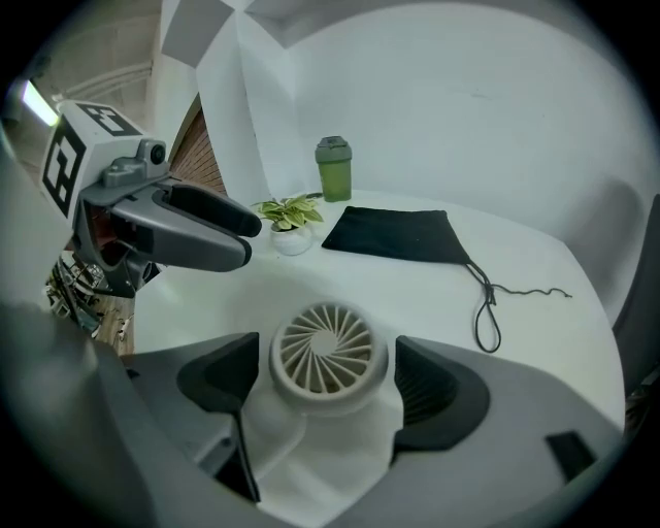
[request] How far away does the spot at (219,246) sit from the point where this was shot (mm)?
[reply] about 81 millimeters
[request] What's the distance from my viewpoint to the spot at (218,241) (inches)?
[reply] about 3.2 inches
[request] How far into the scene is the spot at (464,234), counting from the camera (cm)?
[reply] about 21.5 centimeters
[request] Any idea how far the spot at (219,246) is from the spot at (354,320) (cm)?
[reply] about 8.9 centimeters
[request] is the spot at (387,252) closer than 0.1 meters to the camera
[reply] nope
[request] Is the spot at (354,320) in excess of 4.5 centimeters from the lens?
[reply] yep
